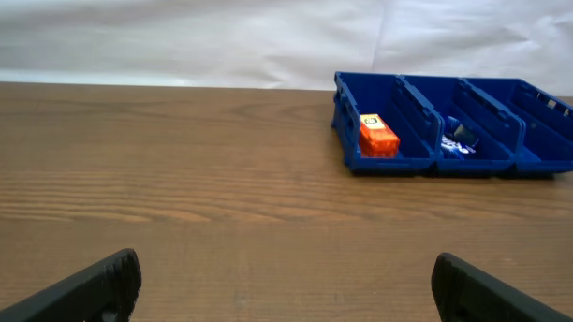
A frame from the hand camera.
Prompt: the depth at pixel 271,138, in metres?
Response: 0.454 meters

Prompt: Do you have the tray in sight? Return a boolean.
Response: True

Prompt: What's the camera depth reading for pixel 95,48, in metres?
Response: 0.523 meters

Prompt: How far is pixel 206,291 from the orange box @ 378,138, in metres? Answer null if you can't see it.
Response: 0.260 meters

